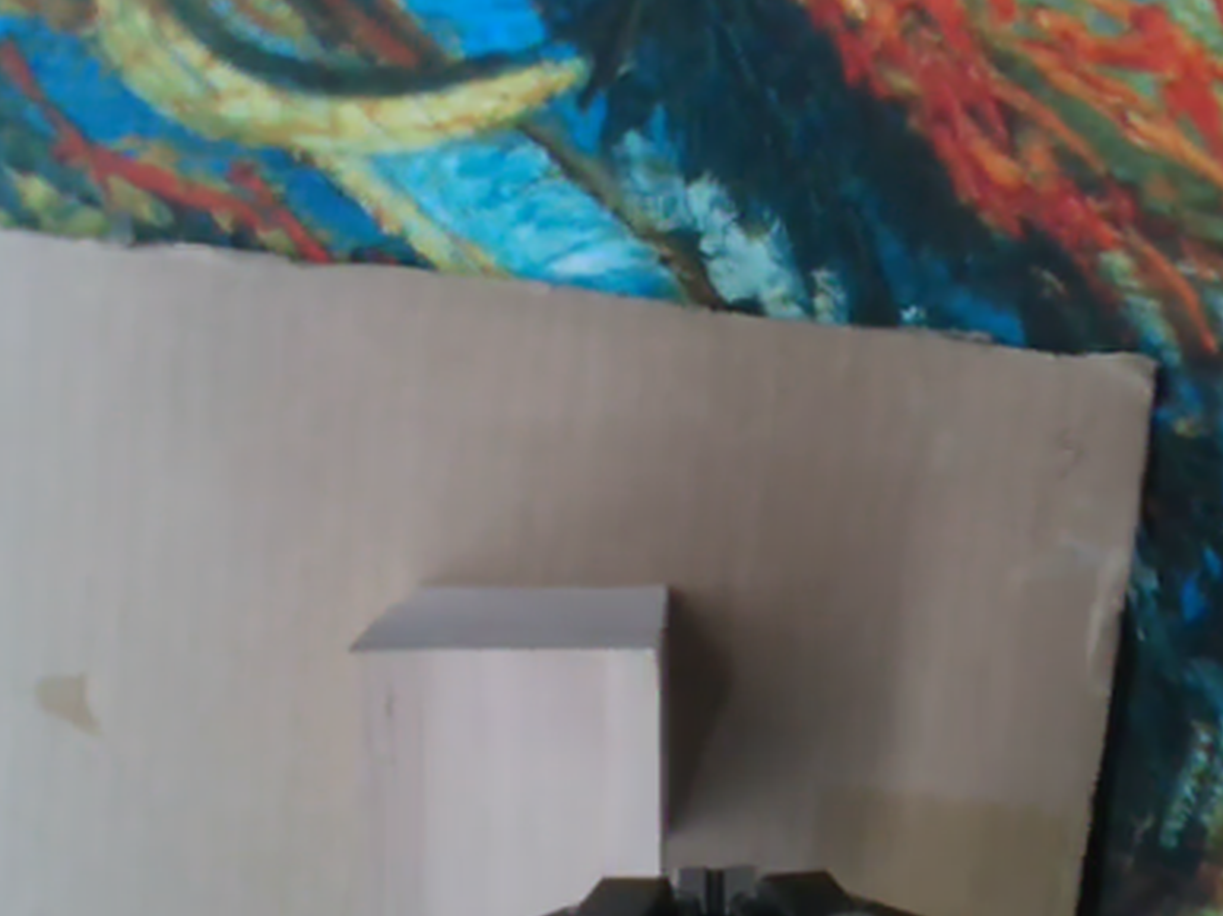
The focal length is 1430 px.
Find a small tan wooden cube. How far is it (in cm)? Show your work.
Pixel: (521, 733)
Opposite edges: (365, 778), (660, 778)
Span in pixels = 660 - 365 = 295 px
Real span: about 5.6 cm
Distance from the camera = focal length * real span / span in pixels = 1430 * 5.6 / 295 = 27.1 cm
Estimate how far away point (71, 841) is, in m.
0.33
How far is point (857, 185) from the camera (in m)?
0.32
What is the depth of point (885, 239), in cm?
32.1
